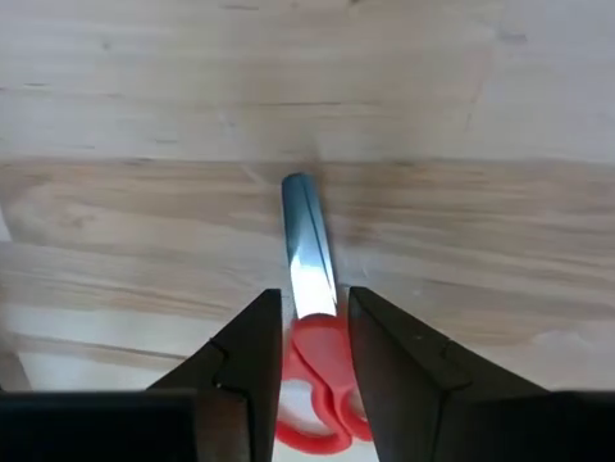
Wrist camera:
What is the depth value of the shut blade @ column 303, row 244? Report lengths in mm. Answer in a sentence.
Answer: The shut blade @ column 303, row 244 lies at roughly 110 millimeters from the camera.
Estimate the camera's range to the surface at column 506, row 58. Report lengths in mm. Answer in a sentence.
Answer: The distance between the lens and the surface at column 506, row 58 is 87 millimeters.
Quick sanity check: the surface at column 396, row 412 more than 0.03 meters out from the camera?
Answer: yes
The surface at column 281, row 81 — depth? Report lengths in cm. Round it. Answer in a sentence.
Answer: The surface at column 281, row 81 has a depth from the camera of 9 centimeters.
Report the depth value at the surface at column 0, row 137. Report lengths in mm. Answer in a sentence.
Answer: The surface at column 0, row 137 is at a depth of 102 millimeters.
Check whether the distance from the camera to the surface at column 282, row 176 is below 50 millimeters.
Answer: no
